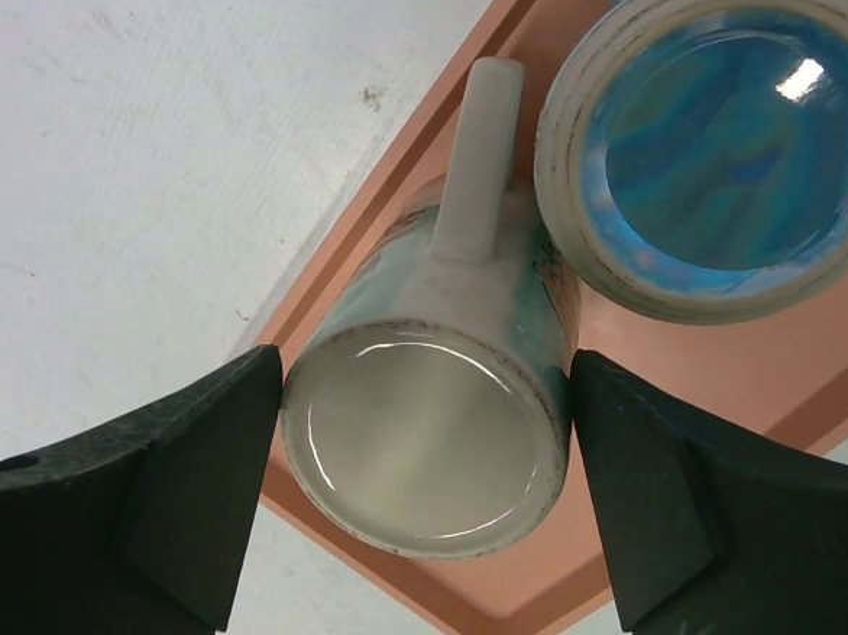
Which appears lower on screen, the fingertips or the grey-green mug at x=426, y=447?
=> The grey-green mug at x=426, y=447 is lower in the camera image.
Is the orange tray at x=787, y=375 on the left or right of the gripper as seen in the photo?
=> Right, I think.
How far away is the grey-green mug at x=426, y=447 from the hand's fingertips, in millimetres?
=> roughly 23 mm
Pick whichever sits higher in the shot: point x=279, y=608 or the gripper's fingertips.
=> In the shot, the gripper's fingertips appear higher than point x=279, y=608.
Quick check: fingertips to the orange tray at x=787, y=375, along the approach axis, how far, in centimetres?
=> That'd be 5.3 cm.
